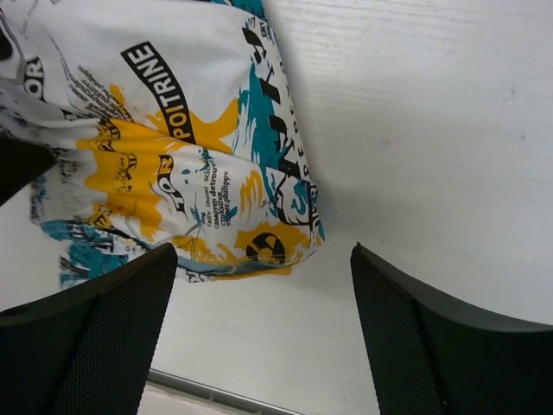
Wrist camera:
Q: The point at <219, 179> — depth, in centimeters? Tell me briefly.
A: From where the picture was taken, the point at <219, 179> is about 19.6 cm away.
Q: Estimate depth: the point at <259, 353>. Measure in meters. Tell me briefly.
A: From where the picture was taken, the point at <259, 353> is about 0.335 m away.
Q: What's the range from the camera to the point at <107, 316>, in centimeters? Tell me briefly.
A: The point at <107, 316> has a depth from the camera of 9.0 cm.
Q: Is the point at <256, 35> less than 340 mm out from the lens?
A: Yes
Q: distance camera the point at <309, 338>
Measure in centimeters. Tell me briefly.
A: The distance between the lens and the point at <309, 338> is 30.9 cm.
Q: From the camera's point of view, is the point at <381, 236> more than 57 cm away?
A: No
